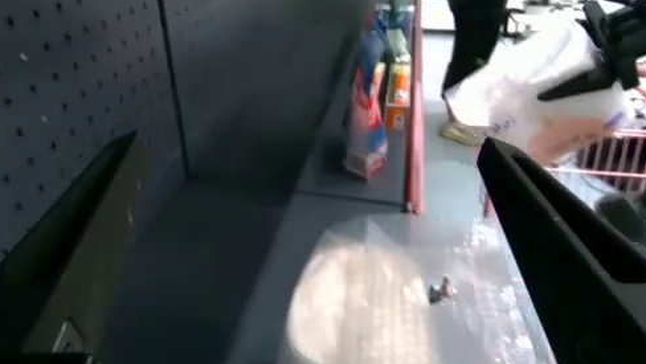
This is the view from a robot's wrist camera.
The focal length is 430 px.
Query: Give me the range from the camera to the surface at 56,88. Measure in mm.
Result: The depth is 330 millimeters.
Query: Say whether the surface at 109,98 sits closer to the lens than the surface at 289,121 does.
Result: yes
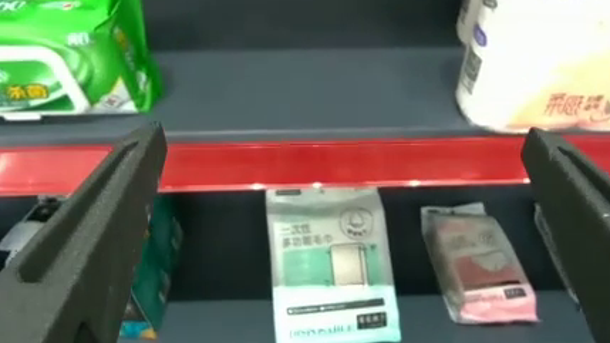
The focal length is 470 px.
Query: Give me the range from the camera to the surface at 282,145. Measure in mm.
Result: The depth is 369 millimeters.
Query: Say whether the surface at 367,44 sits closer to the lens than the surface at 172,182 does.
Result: no
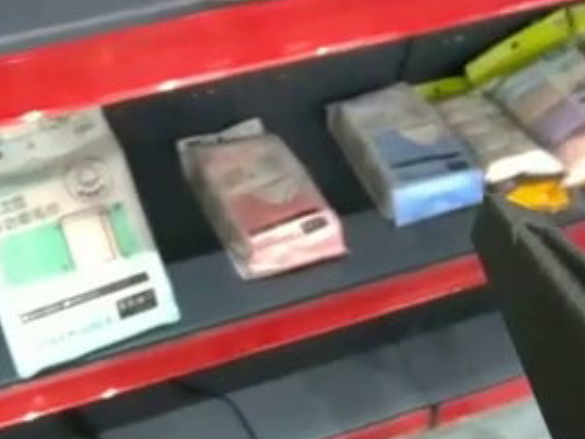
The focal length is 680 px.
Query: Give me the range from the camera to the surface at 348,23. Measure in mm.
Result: The depth is 437 millimeters.
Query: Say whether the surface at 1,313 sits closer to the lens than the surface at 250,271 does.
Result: yes
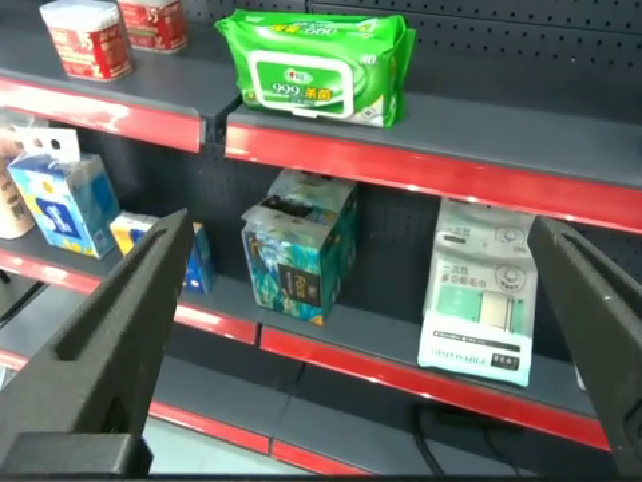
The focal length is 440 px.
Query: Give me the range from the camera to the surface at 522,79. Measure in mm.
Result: The depth is 589 millimeters.
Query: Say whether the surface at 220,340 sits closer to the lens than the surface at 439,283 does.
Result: no
